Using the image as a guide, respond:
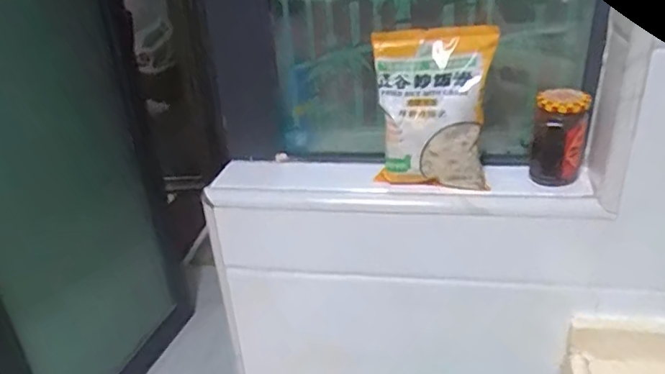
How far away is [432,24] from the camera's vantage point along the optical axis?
0.734 metres

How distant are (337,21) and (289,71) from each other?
9.4 cm

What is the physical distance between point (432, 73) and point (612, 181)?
0.243 meters

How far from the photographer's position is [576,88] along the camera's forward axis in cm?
73.6

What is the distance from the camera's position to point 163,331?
2100 millimetres

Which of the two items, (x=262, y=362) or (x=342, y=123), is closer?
(x=342, y=123)

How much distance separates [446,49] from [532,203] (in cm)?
21.4

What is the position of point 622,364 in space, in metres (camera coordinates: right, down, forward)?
(0.368, 0.225, 0.723)

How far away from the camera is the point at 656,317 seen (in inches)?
28.80

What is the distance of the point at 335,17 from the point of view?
0.764 meters

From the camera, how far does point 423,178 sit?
28.47 inches

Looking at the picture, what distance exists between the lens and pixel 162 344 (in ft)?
6.848

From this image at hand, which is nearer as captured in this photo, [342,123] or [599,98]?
[599,98]

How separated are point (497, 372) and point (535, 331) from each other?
111mm

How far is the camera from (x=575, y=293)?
74.8cm

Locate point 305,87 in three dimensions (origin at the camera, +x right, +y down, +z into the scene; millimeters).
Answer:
(-38, -141, 808)

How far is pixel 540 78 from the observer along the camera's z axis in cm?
74.6

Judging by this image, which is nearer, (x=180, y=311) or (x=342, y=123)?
(x=342, y=123)

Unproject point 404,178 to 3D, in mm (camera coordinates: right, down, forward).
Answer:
(91, -11, 727)

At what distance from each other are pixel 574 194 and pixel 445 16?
277mm

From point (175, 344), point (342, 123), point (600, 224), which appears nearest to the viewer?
point (600, 224)

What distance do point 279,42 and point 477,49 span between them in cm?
26.5

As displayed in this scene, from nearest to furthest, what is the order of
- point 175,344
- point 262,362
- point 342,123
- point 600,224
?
point 600,224, point 342,123, point 262,362, point 175,344
